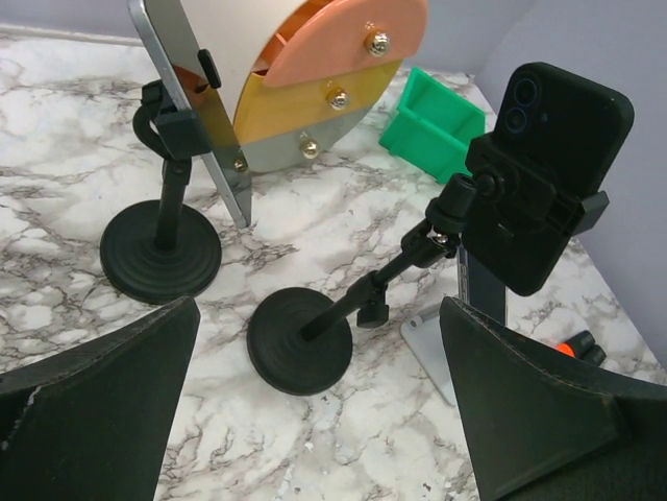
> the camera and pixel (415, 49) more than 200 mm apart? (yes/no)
Yes
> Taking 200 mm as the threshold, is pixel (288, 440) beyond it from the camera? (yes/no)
Yes
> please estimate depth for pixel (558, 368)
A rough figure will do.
82 mm
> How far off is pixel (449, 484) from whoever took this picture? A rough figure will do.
420 mm
